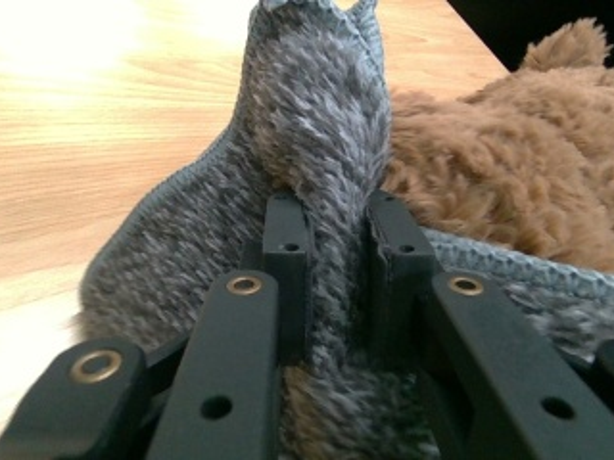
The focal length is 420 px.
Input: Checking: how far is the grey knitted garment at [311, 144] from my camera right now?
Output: approx. 100 millimeters
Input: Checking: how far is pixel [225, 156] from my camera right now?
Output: approx. 118 millimeters
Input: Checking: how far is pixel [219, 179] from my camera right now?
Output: approx. 117 millimeters
